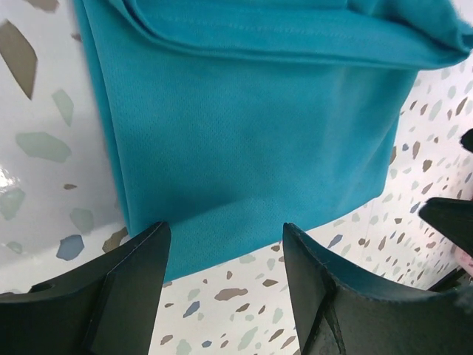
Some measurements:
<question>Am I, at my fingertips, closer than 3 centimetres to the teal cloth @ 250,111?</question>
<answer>no</answer>
